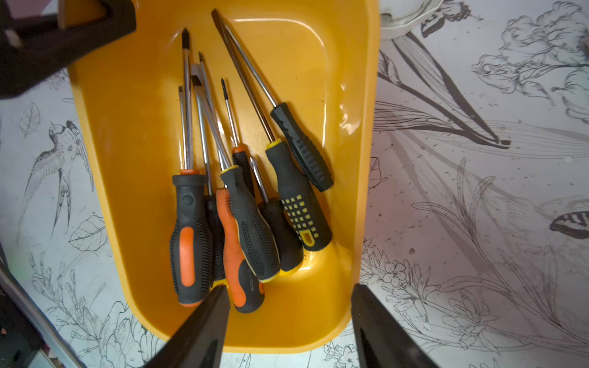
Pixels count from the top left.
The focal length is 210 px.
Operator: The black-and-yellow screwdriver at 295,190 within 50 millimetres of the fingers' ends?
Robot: No.
